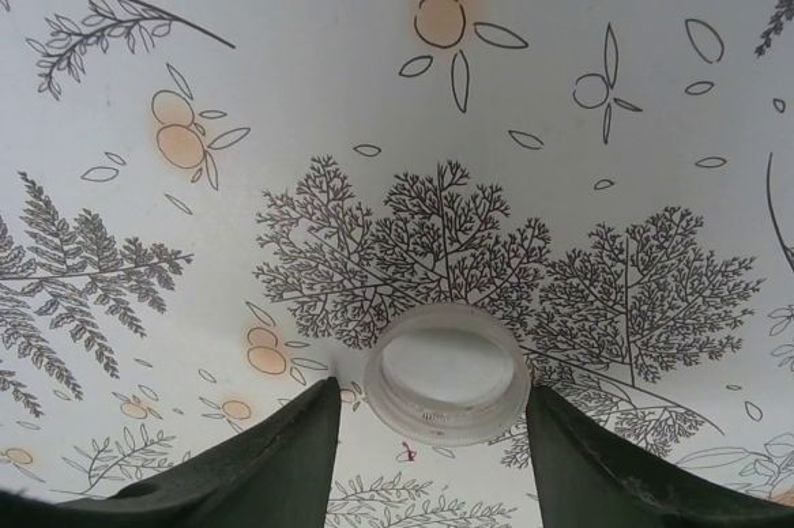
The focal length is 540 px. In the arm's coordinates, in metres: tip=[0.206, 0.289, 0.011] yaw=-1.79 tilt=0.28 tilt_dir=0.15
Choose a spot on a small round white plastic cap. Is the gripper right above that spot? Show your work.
Small round white plastic cap: pixel (446, 372)
Where the gripper would land: (432, 393)
Error right in the image ≈ 0.003 m
Error up in the image ≈ 0.008 m
Image right, in the arm's axes = (cos(yaw), sin(yaw)) = (cos(-1.79), sin(-1.79)) = (-0.217, -0.976)
Image up, in the arm's axes = (-sin(yaw), cos(yaw)) = (0.976, -0.217)
Move = error right × image right + error up × image up = 0.003 × (-0.217, -0.976) + 0.008 × (0.976, -0.217) = (0.007, -0.005) m
Goal = tip + move = (0.206, 0.289) + (0.007, -0.005) = (0.213, 0.284) m
Length of the move = √(0.007² + (-0.005)²) = 0.009 m
Lined up (within 0.02 m)? 0.009 < 0.02, so yes
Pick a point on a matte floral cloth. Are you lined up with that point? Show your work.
Matte floral cloth: pixel (409, 138)
Where the gripper would land: (432, 393)
Error right in the image ≈ -0.004 m
Error up in the image ≈ 0.070 m
Image right, in the arm's axes = (cos(yaw), sin(yaw)) = (cos(-1.79), sin(-1.79)) = (-0.217, -0.976)
Image up, in the arm's axes = (-sin(yaw), cos(yaw)) = (0.976, -0.217)
Move = error right × image right + error up × image up = -0.004 × (-0.217, -0.976) + 0.070 × (0.976, -0.217) = (0.069, -0.011) m
Goal = tip + move = (0.206, 0.289) + (0.069, -0.011) = (0.275, 0.278) m
Length of the move = √(0.069² + (-0.011)²) = 0.070 m
Lined up (within 0.02 m)? 0.070 ≥ 0.02, so no
